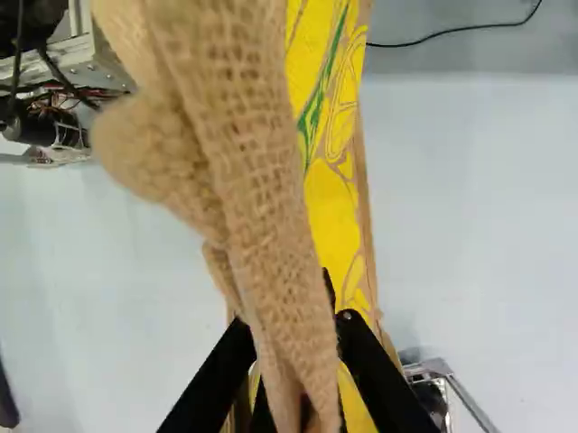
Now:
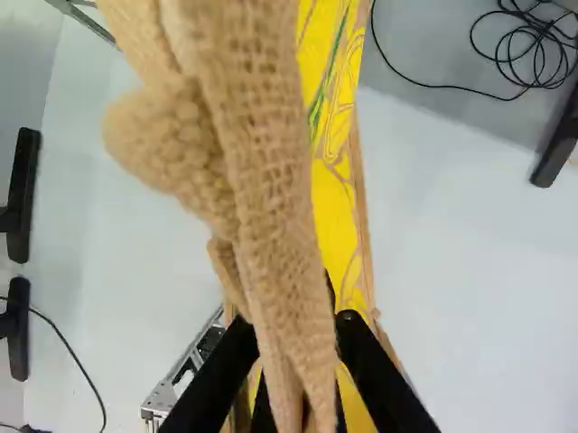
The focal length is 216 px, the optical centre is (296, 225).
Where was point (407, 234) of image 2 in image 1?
[457, 246]
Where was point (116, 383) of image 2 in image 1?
out of view
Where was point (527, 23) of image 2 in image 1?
out of view
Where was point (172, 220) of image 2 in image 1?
[150, 329]
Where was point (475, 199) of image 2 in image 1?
[532, 166]
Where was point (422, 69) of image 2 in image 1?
[393, 24]
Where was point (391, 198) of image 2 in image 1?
[417, 207]
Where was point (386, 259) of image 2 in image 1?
[441, 287]
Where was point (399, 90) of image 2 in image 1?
[374, 64]
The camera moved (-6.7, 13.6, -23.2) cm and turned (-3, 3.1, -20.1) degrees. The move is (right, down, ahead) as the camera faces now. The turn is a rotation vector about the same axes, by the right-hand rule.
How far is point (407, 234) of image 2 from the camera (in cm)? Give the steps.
Match in image 1: (457, 246)
Lens distortion: small
With the camera's turn undone = (457, 246) rotated by (3, -3.1, 20.1) degrees = (424, 284)
Parallax in y = 284 - 234 = 50 px
Pixels from centre = 284 - 225 = 59 px
Depth = (focal length × move down - pixels from centre × move ahead) / parallax = (216 × 13.6 - 59 × (-23.2)) / 50 = (2937.6 - (-1368.8)) / 50 = 4306.4 / 50 = 86.1 cm
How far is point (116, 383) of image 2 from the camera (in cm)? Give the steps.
Match in image 1: out of view, so can't triangulate
Estimated depth ≈ 102.8 cm
